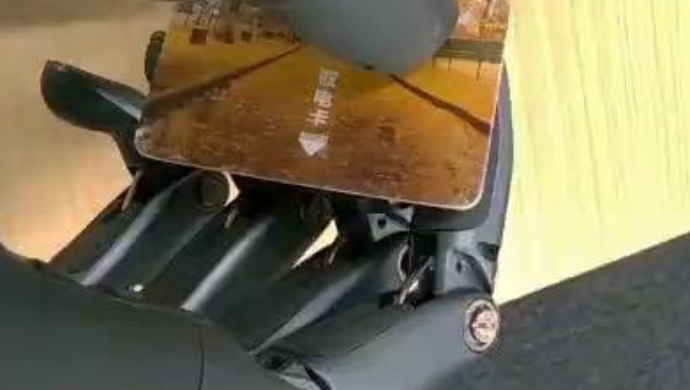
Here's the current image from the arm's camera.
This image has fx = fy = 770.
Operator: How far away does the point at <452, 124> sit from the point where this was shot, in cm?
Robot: Close to 11.7 cm.
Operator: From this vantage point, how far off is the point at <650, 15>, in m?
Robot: 0.248 m.
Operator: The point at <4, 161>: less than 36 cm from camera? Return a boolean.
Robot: True
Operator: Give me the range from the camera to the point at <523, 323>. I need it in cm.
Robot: It's about 115.0 cm away.
